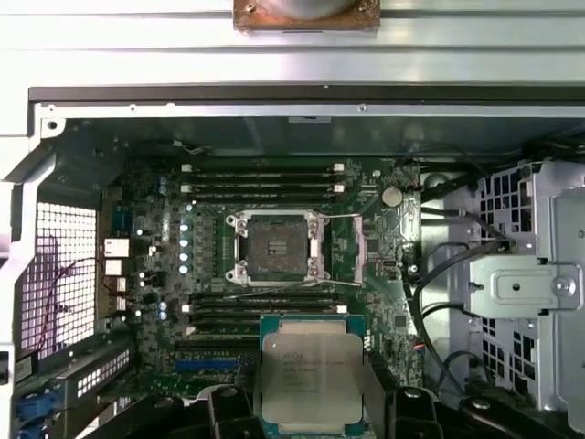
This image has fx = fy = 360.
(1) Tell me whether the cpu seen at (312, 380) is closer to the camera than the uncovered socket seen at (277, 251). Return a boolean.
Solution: true
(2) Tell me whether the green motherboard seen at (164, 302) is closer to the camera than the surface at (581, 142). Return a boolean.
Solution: false
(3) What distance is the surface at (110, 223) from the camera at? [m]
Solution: about 0.346 meters
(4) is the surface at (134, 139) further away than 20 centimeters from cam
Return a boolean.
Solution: true
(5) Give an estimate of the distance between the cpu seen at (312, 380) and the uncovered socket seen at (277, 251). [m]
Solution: about 0.212 meters
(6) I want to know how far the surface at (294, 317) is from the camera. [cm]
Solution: about 15.9 centimeters
